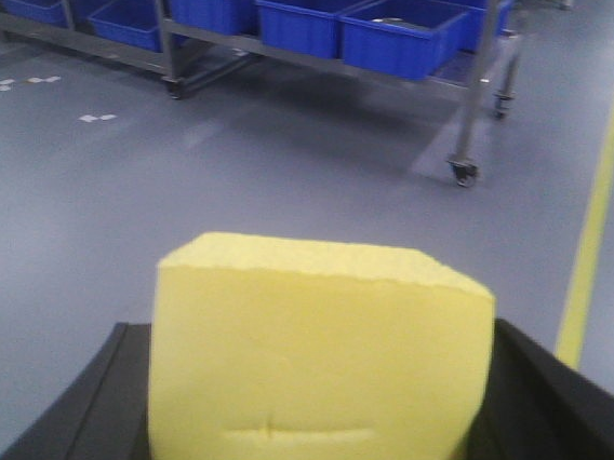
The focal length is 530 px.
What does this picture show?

A yellow block-like object is held close to the camera between dark gripper parts, above a smooth grey floor with blue bins on a wheeled metal rack in the background.

Okay, how far behind the spot at pixel column 429, row 139 does the spot at pixel column 223, row 62 sit? Reply in plain English.

The offset in depth of the spot at pixel column 223, row 62 relative to the spot at pixel column 429, row 139 is 0.58 m.

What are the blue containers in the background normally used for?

They are normally used for storing and carrying items.

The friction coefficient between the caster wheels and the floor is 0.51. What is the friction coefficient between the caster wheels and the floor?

The friction coefficient is 0.51.

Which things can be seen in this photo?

A yellow block-like object, dark gripper parts, blue bins, a metal rack with caster wheels, a grey floor and a yellow floor line are in view.

